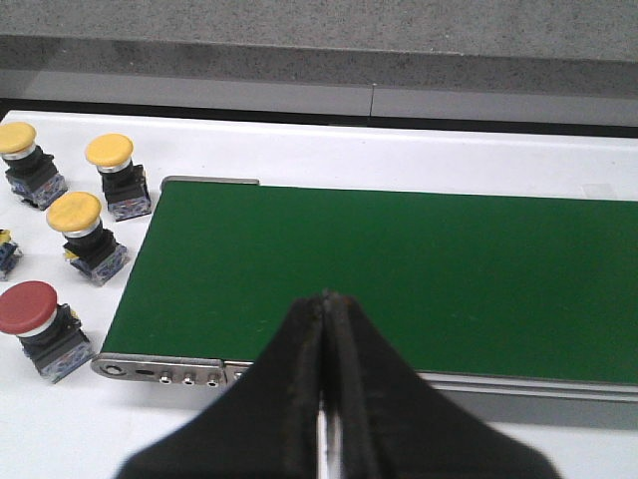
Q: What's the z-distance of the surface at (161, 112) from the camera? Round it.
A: ~56 cm
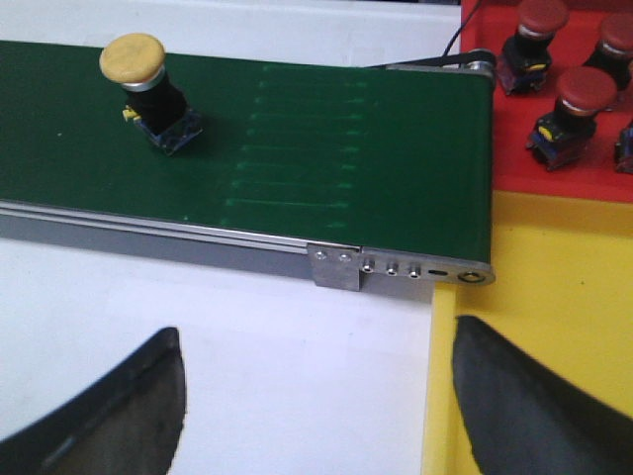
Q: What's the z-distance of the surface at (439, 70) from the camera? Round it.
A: ~36 cm
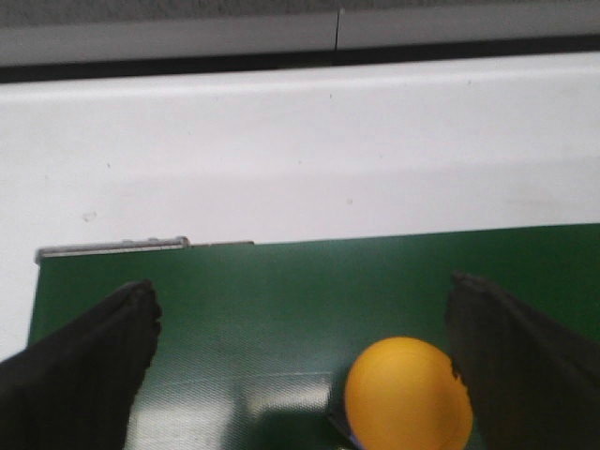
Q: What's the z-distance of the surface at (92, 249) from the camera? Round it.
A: ~23 cm
